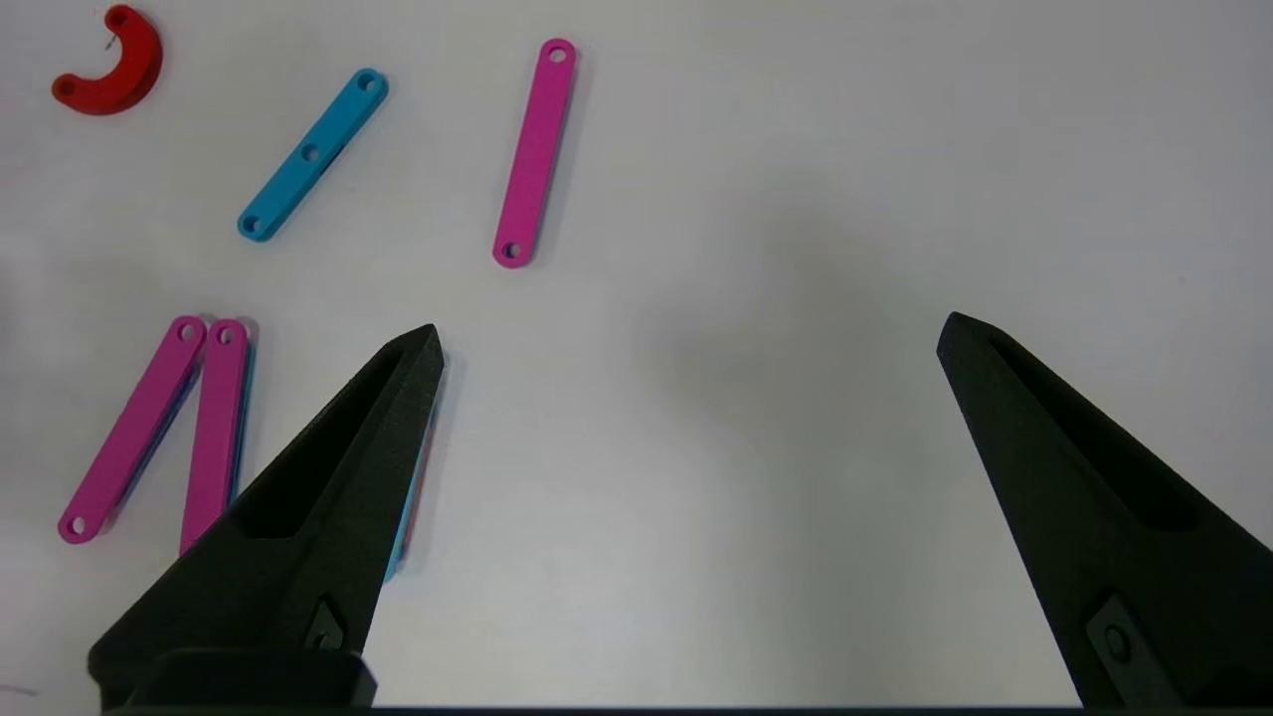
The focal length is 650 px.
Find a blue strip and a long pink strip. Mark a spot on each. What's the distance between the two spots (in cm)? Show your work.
Blue strip: pixel (360, 97), depth: about 35.8 cm
Long pink strip: pixel (214, 455), depth: about 33.3 cm
Offset in the image plane: about 20.6 cm
Depth offset = 35.8 - 33.3 = 2.5 cm
Distance = sqrt(offset in the image plane^2 + depth offset^2) = sqrt(20.6^2 + 2.5^2) = 20.8 cm
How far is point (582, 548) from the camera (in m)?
0.326
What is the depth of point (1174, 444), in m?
0.319
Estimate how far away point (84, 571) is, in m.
0.339
